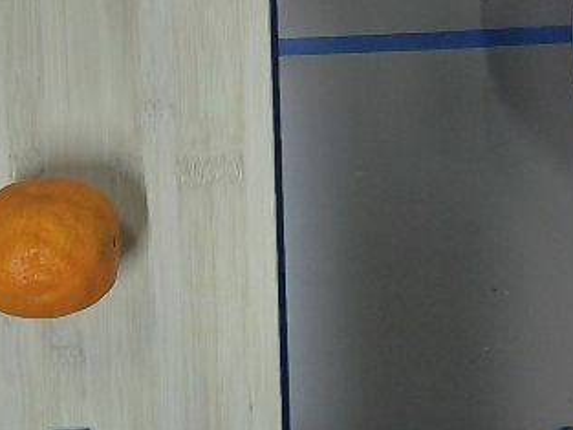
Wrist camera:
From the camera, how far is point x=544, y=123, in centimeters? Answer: 48.0
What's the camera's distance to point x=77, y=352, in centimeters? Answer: 50.3
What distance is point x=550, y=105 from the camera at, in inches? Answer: 18.8
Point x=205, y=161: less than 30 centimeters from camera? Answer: No
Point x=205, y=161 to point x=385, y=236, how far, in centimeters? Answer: 11.3
